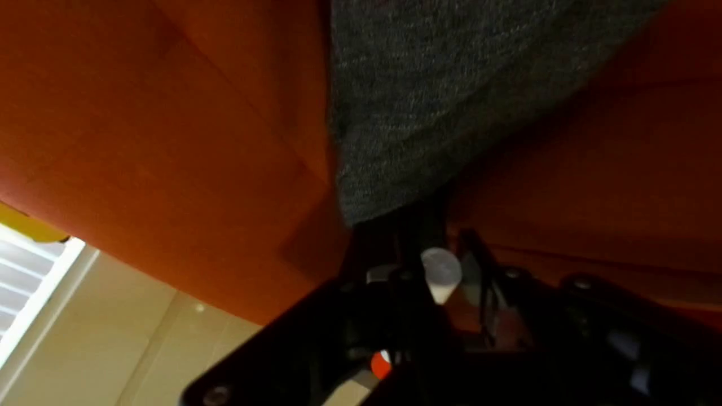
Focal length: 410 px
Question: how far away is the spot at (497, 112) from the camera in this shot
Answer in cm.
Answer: 39.8 cm.

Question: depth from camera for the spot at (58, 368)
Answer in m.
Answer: 0.443 m.

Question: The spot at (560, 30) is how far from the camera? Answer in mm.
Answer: 333 mm.

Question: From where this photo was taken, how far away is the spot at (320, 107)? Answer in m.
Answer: 0.431 m.

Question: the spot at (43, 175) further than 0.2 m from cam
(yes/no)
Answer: Yes.

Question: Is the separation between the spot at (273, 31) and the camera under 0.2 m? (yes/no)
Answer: No.

